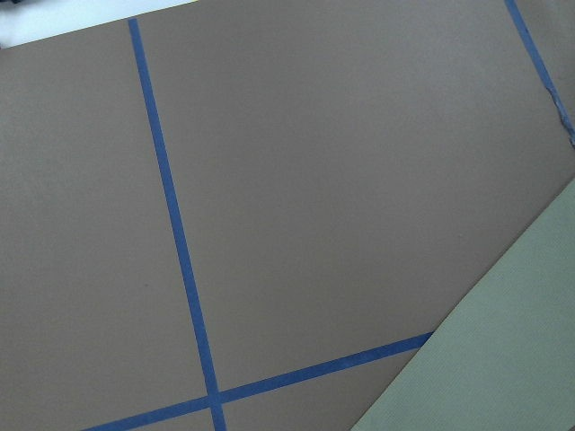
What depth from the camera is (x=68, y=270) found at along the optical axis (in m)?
0.39

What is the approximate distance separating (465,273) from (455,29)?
0.27 m

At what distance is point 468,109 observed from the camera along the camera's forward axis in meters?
0.43

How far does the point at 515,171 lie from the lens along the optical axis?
41.6cm

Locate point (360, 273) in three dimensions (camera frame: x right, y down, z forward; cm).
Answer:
(6.8, 5.2, 39.0)

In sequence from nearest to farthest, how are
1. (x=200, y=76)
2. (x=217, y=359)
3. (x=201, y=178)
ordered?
(x=217, y=359) → (x=201, y=178) → (x=200, y=76)

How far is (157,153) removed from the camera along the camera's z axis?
41.6cm

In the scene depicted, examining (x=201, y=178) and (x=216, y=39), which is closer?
(x=201, y=178)

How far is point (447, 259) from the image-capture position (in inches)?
15.51

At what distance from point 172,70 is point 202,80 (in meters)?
0.03

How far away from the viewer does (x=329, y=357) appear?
0.37 metres

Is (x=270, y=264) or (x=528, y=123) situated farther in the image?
(x=528, y=123)

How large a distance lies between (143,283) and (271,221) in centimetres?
13.2

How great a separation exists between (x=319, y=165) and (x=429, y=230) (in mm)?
124

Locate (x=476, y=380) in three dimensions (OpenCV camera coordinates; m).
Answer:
(0.166, 0.143, 0.368)

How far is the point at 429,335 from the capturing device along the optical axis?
377 mm

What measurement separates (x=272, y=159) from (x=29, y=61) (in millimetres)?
280

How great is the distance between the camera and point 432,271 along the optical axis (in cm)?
39.1

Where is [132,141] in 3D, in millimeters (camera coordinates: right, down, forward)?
(-156, -77, 419)

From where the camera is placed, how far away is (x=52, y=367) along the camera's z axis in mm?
366

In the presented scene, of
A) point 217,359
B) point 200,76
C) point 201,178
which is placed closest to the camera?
point 217,359

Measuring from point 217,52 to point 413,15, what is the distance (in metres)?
0.22

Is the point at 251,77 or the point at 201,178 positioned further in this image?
the point at 251,77
